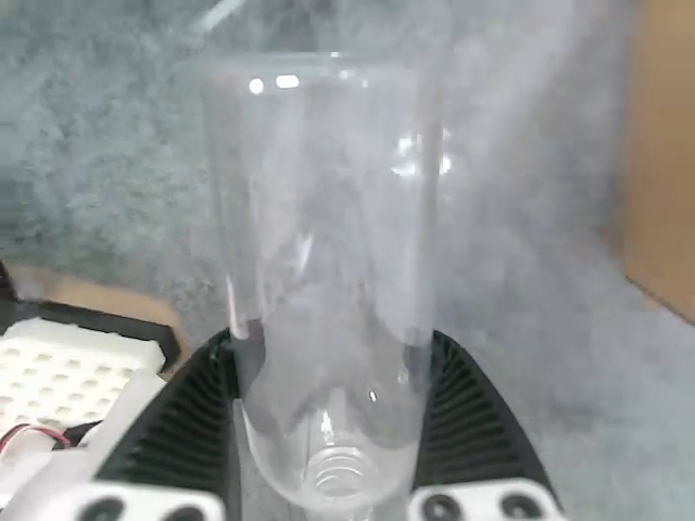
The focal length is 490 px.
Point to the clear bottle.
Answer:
(327, 272)

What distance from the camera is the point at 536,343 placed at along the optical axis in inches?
8.37

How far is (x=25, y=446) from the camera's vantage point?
0.616 feet

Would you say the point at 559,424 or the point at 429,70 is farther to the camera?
the point at 559,424

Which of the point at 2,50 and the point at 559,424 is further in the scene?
the point at 559,424

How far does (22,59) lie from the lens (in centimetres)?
16.1

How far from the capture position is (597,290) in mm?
205

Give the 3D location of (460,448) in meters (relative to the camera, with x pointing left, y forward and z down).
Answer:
(-0.019, 0.090, 0.034)

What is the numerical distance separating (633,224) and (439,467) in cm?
14.8

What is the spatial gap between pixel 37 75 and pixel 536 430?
0.247m

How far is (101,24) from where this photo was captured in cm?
15.9

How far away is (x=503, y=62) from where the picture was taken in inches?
6.53

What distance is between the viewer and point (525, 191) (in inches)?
7.35

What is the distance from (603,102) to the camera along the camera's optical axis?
0.174 m

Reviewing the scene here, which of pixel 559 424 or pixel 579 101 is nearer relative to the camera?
pixel 579 101

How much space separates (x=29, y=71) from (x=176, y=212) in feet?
0.212

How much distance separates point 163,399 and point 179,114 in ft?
0.362

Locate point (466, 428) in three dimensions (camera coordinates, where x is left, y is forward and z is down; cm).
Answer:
(-2.1, 9.5, 3.2)
